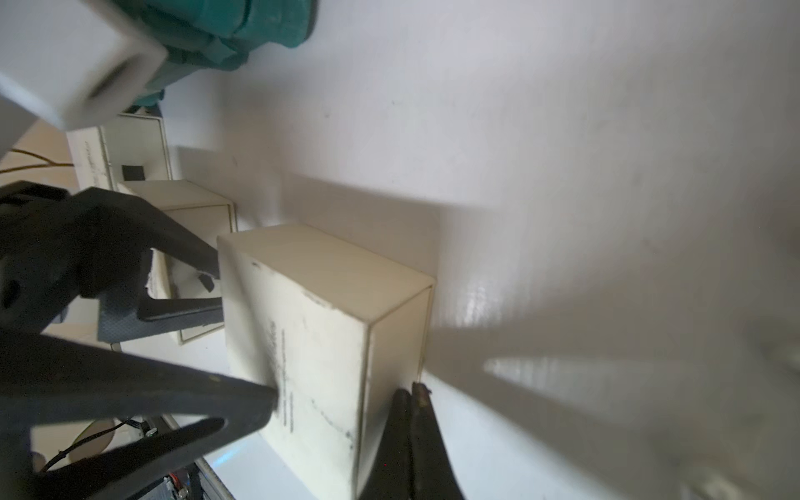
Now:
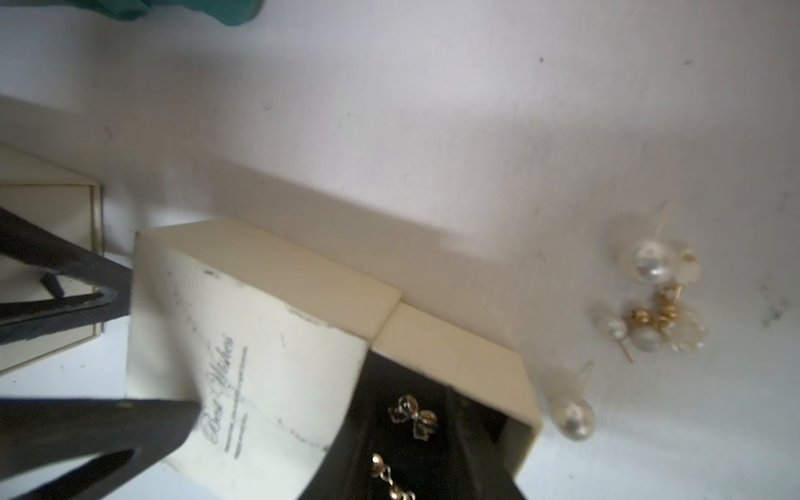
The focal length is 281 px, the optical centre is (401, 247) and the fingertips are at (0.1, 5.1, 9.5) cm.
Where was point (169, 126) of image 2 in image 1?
[266, 148]
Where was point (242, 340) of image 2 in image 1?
[280, 323]
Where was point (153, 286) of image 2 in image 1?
[240, 283]
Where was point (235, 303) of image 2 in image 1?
[271, 289]
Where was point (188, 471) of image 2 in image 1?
[267, 439]
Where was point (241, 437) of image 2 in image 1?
[292, 414]
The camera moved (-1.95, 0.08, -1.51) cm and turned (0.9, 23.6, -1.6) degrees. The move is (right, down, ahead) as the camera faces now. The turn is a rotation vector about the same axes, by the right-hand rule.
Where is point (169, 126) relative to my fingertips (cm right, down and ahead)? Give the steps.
Match in image 1: (266, 148)
Lens distortion: small
Without the rotation = (266, 148) rotated by (-0.9, -23.6, 1.6) degrees = (81, 110)
Disparity in x = 81 - 169 = -88 px
Pixels from centre = 81 - 401 = -320 px
Depth = (focal length × move right - pixels from centre × move ahead) / disparity = (281 × (-1.95) - (-320) × (-1.51)) / (-88) = (-547.95 - 483.2) / (-88) = -1031.15 / (-88) = 11.7 cm
Right of the camera ≈ -9.7 cm
Down from the camera ≈ -4.7 cm
From the fingertips = (right, down, depth) - fingertips = (-9.7, -4.7, 11.7) - (0.1, 5.1, 9.5) = (-9.8, -9.8, 2.2) cm
Between the fingers? no
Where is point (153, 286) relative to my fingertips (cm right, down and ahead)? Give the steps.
Match in image 1: (240, 283)
Lens distortion: small
Without the rotation = (240, 283) rotated by (-0.9, -23.6, 1.6) degrees = (20, 296)
Disparity in x = 20 - 153 = -133 px
Pixels from centre = 20 - 401 = -381 px
Depth = (focal length × move right - pixels from centre × move ahead) / disparity = (281 × (-1.95) - (-381) × (-1.51)) / (-133) = (-547.95 - 575.31) / (-133) = -1123.26 / (-133) = 8.4 cm
Right of the camera = (x - centre x) × depth / focal length = (153 - 401) × 8.4 / 281 = -7.4 cm
Down from the camera = (y - centre y) × depth / focal length = (286 - 247) × 8.4 / 281 = 1.2 cm
From the fingertips = (right, down, depth) - fingertips = (-7.4, 1.2, 8.4) - (0.1, 5.1, 9.5) = (-7.5, -3.9, -1.1) cm
Between the fingers? no
